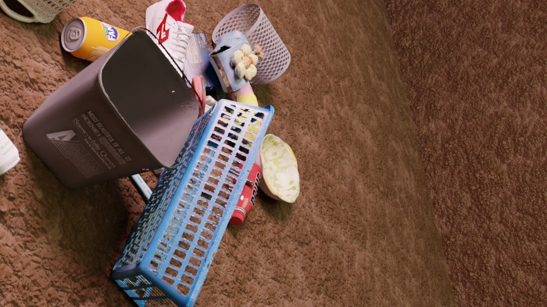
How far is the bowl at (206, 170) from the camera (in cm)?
124.8
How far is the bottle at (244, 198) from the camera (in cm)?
131.3
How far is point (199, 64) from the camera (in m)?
1.337
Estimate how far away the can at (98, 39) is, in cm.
108.0
